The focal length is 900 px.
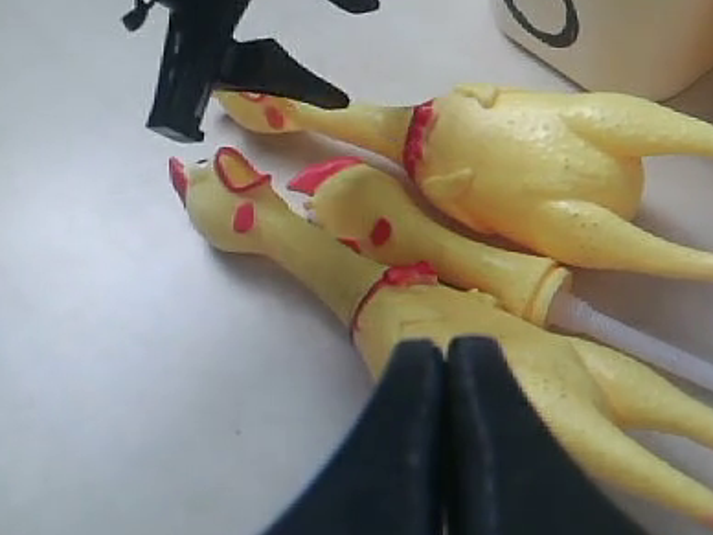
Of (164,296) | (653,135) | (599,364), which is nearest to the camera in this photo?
(599,364)

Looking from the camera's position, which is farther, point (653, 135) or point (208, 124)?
point (208, 124)

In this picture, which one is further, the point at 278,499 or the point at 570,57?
the point at 570,57

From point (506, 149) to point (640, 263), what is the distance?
0.289 ft

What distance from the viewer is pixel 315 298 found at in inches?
19.49

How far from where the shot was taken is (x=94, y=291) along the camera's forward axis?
51.6cm

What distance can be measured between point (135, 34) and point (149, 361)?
260 millimetres

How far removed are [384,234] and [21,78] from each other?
0.970 feet

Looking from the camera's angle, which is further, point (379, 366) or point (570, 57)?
point (570, 57)

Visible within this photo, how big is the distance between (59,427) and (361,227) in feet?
0.577

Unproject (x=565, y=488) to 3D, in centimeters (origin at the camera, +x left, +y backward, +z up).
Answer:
(-1.8, -8.2, -1.9)

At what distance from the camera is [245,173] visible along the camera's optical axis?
486mm

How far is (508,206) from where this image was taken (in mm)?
456

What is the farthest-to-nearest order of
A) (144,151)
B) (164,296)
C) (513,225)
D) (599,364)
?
(144,151)
(164,296)
(513,225)
(599,364)

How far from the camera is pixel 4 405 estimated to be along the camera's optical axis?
484 mm

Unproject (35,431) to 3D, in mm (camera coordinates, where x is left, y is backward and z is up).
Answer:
(154, -474, -78)

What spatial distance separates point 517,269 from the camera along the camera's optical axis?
0.453 meters

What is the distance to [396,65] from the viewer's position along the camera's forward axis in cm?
58.9

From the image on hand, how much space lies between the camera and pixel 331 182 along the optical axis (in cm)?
50.3

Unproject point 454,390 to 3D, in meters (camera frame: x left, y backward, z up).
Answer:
(-0.011, -0.101, -0.013)

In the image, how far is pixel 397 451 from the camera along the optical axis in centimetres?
8.9

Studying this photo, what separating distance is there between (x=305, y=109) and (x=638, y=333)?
22.3cm

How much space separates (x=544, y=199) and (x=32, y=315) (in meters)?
0.280
